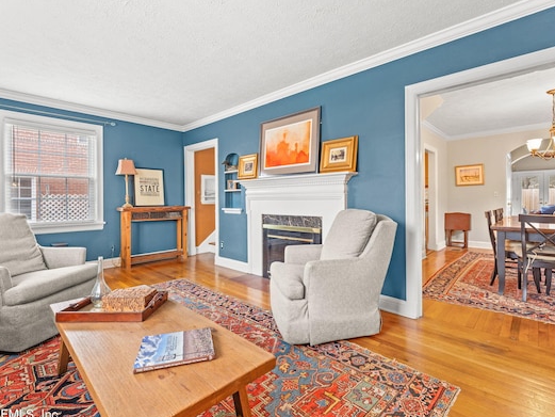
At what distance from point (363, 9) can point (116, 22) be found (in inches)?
73.0

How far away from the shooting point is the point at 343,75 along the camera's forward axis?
3148 mm

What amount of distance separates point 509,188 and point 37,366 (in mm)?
7531

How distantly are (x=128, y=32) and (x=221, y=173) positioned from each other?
8.41ft

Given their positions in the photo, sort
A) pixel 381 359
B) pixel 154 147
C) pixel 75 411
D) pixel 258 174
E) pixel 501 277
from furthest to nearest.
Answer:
pixel 154 147
pixel 258 174
pixel 501 277
pixel 381 359
pixel 75 411

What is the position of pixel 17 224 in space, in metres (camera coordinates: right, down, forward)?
(-2.40, 0.15, 2.79)

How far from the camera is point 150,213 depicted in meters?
4.85

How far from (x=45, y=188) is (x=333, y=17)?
4.22 meters

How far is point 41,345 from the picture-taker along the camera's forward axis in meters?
2.19

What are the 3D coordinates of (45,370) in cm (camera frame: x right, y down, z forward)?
(-142, 99, 185)

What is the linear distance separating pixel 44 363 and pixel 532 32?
396 cm

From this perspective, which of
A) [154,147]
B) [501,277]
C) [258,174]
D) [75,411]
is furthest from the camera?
[154,147]

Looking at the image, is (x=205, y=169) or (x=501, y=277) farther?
(x=205, y=169)

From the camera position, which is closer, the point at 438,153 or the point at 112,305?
the point at 112,305

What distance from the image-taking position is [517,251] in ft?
10.8

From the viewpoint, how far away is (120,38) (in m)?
2.52

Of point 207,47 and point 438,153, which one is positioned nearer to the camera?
point 207,47

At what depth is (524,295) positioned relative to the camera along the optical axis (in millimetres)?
2948

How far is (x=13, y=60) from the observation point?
2891 mm

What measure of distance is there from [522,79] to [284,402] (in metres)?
4.19

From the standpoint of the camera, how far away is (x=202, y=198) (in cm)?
601

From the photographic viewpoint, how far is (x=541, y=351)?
6.64 ft

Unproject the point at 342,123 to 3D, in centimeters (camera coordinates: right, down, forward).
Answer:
(70, -92, 320)
